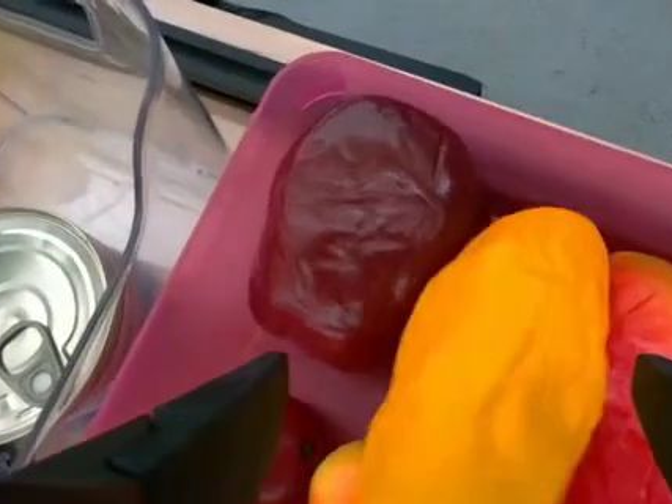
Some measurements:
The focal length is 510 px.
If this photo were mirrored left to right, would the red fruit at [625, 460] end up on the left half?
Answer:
Yes
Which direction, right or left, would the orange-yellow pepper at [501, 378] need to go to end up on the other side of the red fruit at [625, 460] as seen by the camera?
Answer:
Right
